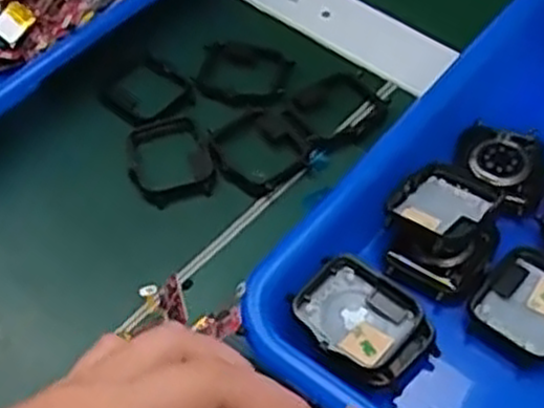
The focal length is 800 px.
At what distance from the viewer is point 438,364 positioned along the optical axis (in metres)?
0.315

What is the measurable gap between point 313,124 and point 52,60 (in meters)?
0.132

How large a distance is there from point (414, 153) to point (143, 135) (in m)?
0.131

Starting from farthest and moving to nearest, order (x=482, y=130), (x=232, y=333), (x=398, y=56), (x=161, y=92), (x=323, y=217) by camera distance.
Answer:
(x=398, y=56) → (x=161, y=92) → (x=482, y=130) → (x=323, y=217) → (x=232, y=333)

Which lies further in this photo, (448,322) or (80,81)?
(80,81)

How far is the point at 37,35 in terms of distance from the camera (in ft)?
1.350

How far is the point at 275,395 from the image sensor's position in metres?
0.258

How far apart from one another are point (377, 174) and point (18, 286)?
159 mm

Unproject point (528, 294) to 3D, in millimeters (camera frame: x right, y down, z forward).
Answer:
(100, 36, 325)

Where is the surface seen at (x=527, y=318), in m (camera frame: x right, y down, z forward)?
(0.097, 0.044, 0.318)

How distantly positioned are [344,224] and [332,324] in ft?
0.133

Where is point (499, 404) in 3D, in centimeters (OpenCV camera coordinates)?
(8.4, 7.5, 30.7)

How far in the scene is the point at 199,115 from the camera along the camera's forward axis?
400 mm

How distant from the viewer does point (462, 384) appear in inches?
12.26

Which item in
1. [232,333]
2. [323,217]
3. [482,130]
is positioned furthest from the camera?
[482,130]

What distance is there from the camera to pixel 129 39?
428 mm

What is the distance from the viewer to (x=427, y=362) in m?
0.314

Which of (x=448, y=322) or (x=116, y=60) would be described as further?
(x=116, y=60)

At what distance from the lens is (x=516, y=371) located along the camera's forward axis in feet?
1.019

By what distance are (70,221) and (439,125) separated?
0.548ft

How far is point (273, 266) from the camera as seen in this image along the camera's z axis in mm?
305
